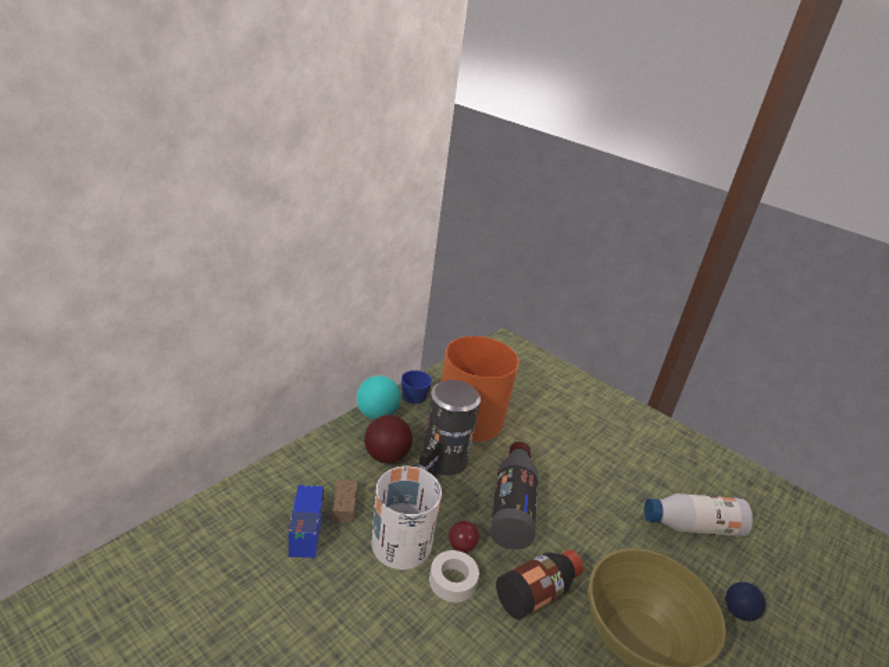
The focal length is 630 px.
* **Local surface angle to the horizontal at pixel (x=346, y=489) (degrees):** 0
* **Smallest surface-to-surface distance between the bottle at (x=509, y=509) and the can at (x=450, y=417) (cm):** 4.5
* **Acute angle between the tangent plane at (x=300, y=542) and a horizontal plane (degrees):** 90
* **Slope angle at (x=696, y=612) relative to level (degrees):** 63
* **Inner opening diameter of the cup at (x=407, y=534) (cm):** 7.2
